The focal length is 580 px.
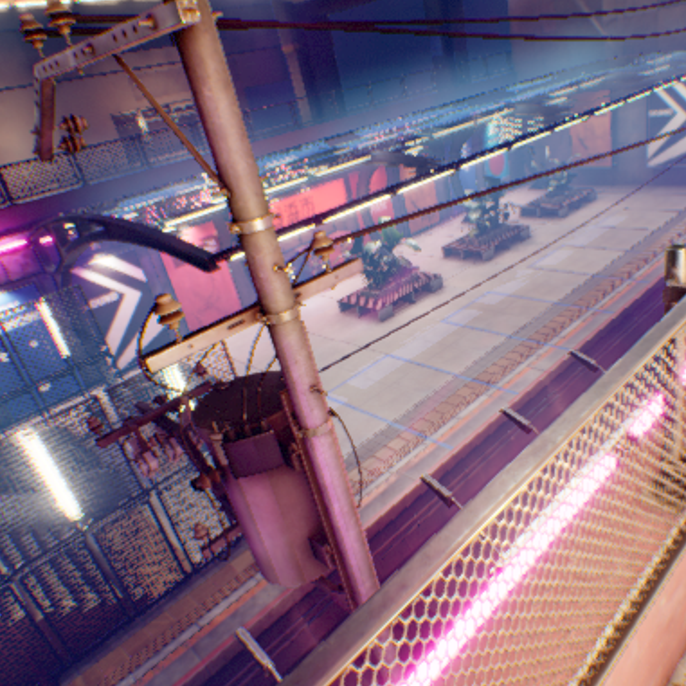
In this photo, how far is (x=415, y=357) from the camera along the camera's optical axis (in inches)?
790

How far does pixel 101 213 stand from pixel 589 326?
608 inches

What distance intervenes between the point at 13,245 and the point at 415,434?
15.3 meters

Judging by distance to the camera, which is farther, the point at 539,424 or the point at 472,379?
the point at 472,379

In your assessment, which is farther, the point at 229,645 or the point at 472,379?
the point at 472,379

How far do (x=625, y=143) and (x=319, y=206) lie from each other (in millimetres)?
19217

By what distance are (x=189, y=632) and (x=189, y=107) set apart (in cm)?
4310

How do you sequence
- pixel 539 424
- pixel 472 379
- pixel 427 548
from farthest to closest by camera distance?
pixel 472 379 > pixel 539 424 > pixel 427 548

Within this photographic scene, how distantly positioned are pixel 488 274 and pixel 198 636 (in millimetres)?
19095

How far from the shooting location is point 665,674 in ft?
9.05

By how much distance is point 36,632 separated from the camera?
451 inches

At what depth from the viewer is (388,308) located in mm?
23489

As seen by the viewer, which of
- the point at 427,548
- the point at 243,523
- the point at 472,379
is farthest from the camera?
the point at 472,379

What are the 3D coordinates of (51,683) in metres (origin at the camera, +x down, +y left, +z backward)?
(6.50, 5.45, -11.51)

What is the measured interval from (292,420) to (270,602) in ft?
30.6

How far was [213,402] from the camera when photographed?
4.59 meters

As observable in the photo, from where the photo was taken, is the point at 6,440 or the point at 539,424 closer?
the point at 6,440

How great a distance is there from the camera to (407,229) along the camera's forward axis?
1305 inches

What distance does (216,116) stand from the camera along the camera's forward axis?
298 cm

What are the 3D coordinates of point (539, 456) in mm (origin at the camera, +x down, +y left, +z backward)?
(281, -488, -1361)

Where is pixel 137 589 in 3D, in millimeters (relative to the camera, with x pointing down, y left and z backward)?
(5344, 4321, -12880)

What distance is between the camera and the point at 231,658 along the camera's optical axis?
11.4 meters

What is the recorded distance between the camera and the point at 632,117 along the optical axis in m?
32.1
